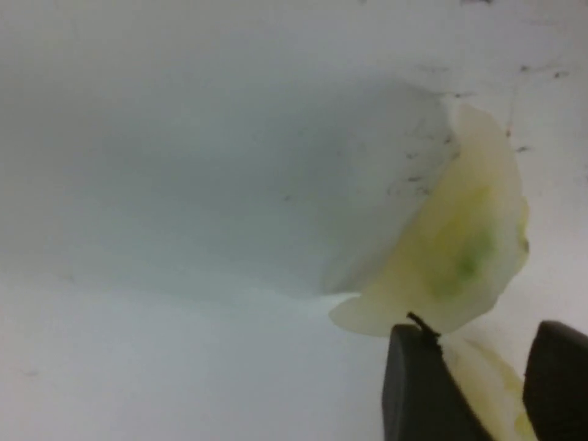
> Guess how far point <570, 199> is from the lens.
14.6 cm
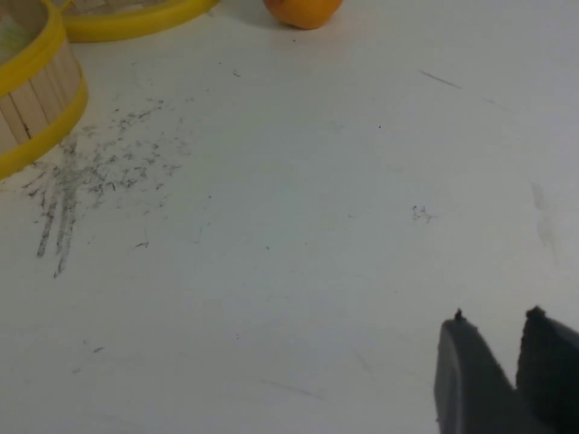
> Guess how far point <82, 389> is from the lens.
24.3 cm
